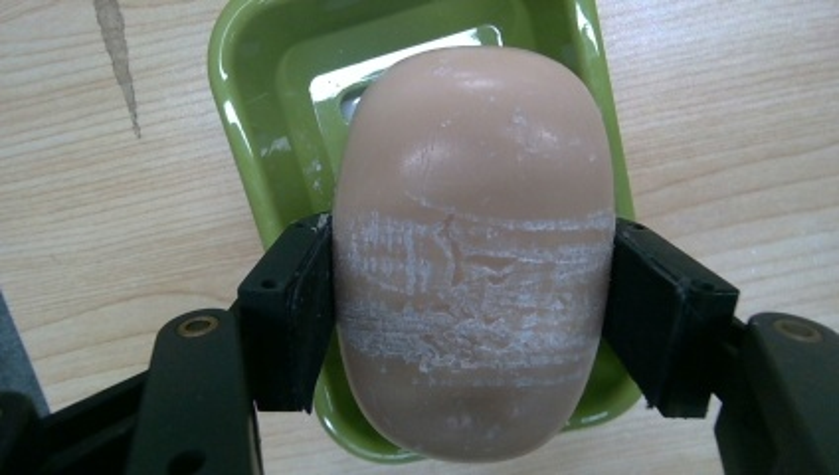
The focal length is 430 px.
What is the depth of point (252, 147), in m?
0.105
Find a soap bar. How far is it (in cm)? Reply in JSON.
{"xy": [473, 212], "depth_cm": 6.4}
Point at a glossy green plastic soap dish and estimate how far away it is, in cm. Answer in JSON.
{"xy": [301, 52], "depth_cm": 12.3}
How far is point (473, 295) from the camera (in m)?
0.069
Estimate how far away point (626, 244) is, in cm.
7.8
